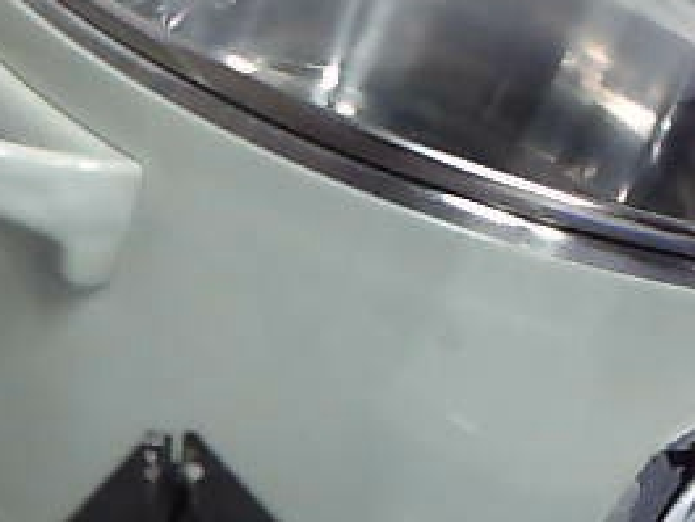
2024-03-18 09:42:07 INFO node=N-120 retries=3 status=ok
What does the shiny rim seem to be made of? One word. Metal
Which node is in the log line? The node is N-120.
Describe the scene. A close-up shows a pale grey-green, rounded surface, like the side of a cooking pot, with a handle at the left. A shiny, reflective top with a metal rim curves across the upper right. Dark gripper tips poke in at the bottom, and part of a dark and light object shows in the lower right corner.
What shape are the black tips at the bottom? Together they form a roughly triangular shape pointing upward.
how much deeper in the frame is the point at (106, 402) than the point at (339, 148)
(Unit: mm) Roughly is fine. around 32 millimeters
